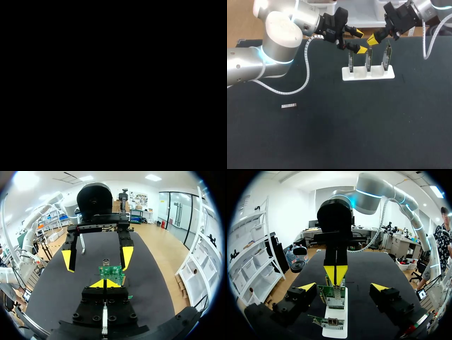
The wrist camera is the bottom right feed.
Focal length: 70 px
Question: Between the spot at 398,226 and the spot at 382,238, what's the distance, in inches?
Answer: 47.8

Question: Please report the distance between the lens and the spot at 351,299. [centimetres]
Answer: 27.0

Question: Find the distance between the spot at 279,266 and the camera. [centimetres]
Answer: 109.6

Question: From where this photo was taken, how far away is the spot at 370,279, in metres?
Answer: 0.367

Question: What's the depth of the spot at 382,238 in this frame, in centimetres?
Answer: 232.4

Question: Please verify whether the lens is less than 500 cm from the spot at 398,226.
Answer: yes

